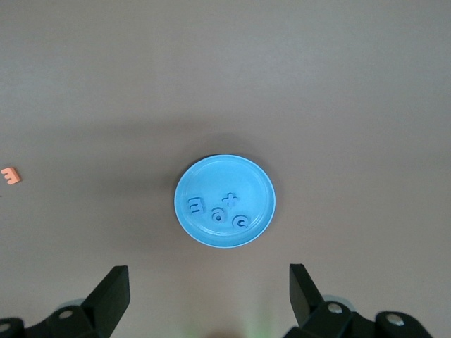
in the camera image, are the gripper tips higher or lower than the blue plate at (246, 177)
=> The gripper tips are lower in the camera image.
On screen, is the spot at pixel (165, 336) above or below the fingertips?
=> In the image, the spot at pixel (165, 336) is below the fingertips.
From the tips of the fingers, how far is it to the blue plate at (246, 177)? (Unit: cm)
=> The gap is 37.9cm.
